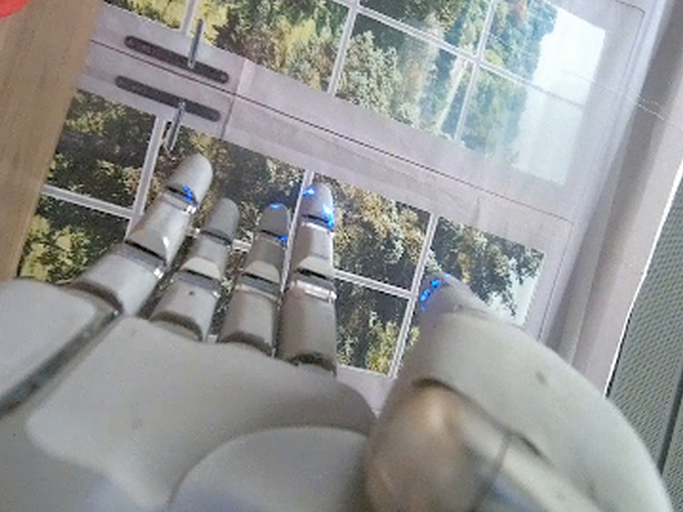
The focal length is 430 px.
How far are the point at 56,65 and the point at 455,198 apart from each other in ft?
1.699

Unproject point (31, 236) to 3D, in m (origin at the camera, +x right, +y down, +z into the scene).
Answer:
(-0.362, -0.020, 0.472)

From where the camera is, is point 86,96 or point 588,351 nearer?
point 86,96

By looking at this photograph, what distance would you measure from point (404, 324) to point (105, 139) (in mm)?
456

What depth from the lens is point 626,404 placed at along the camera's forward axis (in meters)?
1.297

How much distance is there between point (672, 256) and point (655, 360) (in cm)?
27.4

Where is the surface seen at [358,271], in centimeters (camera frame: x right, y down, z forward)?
(2.2, 2.0, 60.3)

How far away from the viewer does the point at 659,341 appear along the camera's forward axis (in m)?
1.249

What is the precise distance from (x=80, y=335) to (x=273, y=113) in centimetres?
51.2

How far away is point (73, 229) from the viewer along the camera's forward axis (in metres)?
0.485

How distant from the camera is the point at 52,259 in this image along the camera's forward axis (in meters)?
0.481

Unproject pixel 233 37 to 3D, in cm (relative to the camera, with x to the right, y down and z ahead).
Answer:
(-13.8, -25.5, 52.2)

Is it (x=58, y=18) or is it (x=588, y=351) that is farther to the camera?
(x=588, y=351)

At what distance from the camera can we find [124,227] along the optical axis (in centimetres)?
50.3

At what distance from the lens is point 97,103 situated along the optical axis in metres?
0.481

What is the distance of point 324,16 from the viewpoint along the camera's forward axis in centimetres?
55.4

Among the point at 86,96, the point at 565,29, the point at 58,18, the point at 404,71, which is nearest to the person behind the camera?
the point at 58,18

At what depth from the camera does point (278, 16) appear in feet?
1.763

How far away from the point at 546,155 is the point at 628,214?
0.530 feet

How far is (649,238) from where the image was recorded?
0.707 metres

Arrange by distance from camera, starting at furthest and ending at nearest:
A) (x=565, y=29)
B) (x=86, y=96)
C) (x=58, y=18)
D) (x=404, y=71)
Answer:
(x=565, y=29), (x=404, y=71), (x=86, y=96), (x=58, y=18)

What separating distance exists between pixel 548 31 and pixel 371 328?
19.11 inches

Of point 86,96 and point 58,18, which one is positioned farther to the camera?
point 86,96
